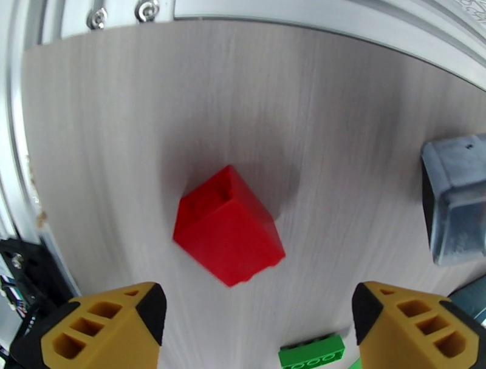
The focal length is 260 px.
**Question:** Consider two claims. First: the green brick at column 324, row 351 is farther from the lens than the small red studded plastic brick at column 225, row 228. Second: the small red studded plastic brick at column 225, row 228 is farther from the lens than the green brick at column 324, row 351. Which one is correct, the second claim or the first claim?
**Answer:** the first claim

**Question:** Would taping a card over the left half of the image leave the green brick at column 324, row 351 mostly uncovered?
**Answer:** yes

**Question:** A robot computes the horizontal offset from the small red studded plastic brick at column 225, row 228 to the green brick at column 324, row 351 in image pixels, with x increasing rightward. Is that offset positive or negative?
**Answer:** positive

